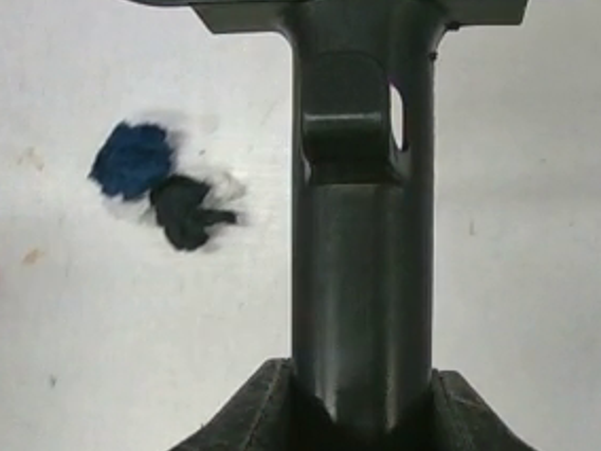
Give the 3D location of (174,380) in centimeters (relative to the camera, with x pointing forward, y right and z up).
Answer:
(48.1, -7.1, -8.9)

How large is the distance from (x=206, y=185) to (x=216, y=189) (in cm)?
1.7

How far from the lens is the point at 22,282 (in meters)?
0.497

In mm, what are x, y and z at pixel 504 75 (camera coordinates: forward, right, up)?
(453, 112, 82)

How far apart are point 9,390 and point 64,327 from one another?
2.00 inches

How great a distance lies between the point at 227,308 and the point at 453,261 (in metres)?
0.130

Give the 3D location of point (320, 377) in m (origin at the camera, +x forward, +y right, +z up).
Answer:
(0.124, 0.003, -0.023)

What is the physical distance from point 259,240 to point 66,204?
114 millimetres

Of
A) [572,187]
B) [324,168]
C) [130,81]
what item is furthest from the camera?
[130,81]

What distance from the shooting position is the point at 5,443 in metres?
0.498

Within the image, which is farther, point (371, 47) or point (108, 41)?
point (108, 41)

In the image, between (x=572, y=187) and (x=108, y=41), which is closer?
(x=572, y=187)

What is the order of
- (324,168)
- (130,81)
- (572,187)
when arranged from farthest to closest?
(130,81) → (572,187) → (324,168)

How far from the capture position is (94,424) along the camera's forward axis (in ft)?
1.605

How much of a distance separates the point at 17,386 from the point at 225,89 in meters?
0.210

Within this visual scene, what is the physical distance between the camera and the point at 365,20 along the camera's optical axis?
13.0 cm

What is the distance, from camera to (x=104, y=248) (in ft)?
1.605

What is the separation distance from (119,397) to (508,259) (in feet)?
0.773

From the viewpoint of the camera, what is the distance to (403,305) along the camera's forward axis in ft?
0.407

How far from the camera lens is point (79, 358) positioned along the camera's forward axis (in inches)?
19.33

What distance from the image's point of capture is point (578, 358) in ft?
1.455

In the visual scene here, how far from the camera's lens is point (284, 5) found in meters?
0.134

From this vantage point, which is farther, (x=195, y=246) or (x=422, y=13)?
(x=195, y=246)
